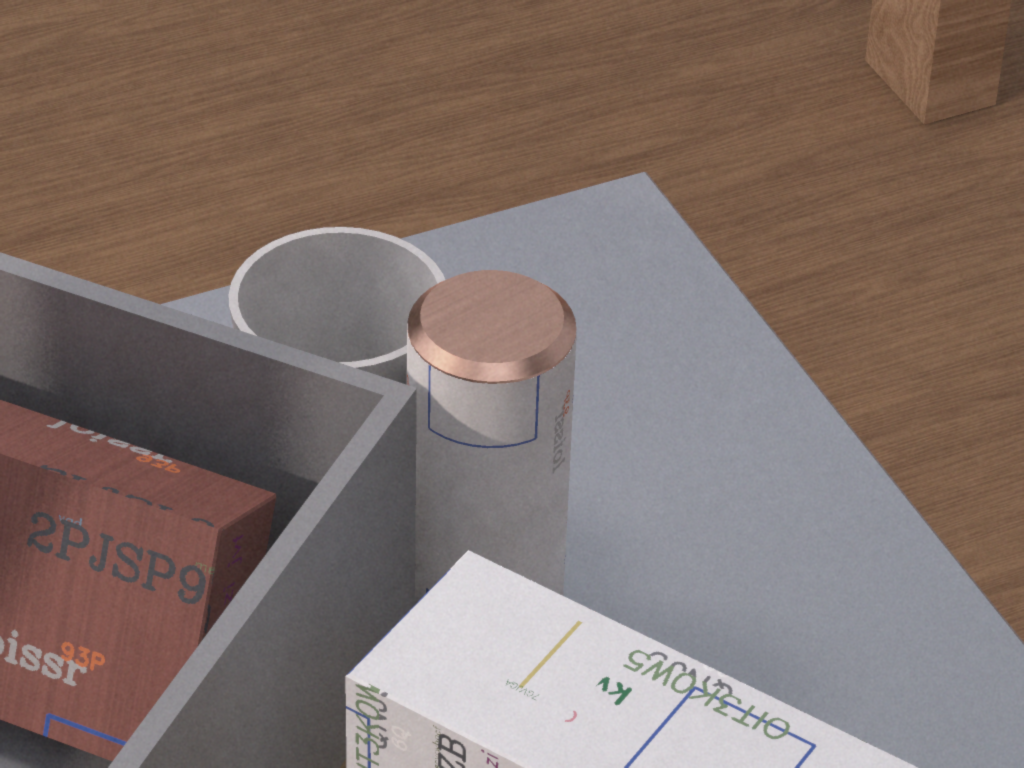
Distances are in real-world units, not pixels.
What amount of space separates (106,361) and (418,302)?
108 mm

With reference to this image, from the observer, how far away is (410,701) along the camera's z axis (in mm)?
889

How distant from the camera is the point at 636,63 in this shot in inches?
99.12

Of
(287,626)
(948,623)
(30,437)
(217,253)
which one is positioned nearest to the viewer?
(287,626)

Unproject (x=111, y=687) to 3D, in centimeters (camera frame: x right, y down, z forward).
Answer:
(-12.5, 9.5, 104.3)

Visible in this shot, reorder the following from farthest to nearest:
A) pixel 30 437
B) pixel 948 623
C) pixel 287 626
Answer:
pixel 948 623 > pixel 30 437 > pixel 287 626

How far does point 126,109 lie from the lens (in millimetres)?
2458

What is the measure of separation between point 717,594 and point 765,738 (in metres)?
0.259

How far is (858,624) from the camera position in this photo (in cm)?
113.1

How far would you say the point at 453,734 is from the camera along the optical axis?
88.3cm

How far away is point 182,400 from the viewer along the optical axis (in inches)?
42.27

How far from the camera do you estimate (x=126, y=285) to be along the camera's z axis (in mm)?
2307

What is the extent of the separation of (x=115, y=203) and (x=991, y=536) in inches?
26.57

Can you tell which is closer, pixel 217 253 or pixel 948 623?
pixel 948 623

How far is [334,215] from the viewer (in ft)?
7.779

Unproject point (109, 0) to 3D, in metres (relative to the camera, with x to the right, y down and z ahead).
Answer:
(-0.310, -0.295, 2.562)

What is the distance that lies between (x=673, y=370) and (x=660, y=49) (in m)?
1.330

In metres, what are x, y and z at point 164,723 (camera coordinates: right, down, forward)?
(-0.097, 0.094, 0.927)

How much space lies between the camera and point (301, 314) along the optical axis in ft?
3.696

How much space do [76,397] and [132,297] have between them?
0.164 ft

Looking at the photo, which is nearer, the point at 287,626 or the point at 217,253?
the point at 287,626

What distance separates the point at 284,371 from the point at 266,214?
1.334m
